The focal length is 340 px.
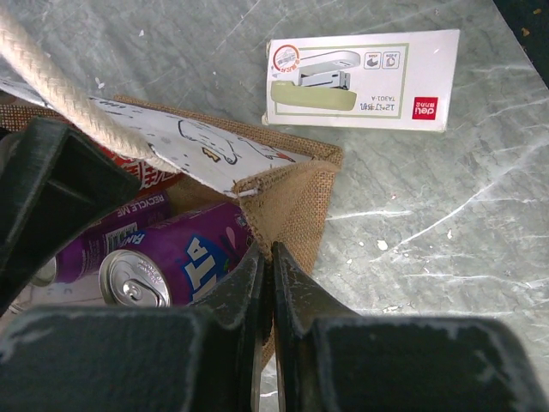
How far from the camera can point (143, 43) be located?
28.8 cm

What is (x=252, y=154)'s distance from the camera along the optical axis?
0.207 metres

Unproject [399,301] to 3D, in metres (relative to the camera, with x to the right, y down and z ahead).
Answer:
(0.097, 0.072, 0.259)

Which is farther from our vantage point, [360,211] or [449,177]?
[360,211]

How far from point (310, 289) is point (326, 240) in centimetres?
18.2

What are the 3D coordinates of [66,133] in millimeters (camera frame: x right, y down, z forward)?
(-85, -31, 137)

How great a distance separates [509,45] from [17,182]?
26.6 cm

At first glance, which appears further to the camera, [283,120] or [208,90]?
[208,90]

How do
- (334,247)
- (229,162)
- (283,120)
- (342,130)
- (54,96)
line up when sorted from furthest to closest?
(334,247) → (342,130) → (283,120) → (229,162) → (54,96)

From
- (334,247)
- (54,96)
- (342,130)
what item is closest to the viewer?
(54,96)

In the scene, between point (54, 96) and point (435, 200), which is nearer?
point (54, 96)

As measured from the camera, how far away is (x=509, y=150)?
0.210 meters

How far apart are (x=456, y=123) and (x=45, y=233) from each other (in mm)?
244

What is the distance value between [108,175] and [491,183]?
236 millimetres

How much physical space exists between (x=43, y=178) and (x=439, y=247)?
9.42 inches

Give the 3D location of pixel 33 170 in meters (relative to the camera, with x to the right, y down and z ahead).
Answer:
(-0.096, -0.015, 0.133)

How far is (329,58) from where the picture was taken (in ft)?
0.664

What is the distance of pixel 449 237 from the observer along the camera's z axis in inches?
9.25

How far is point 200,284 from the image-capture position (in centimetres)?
20.7

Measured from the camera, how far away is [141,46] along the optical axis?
0.951ft

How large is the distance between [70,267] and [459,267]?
0.270m

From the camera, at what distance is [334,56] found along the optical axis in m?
0.201

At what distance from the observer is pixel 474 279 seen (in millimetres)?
235
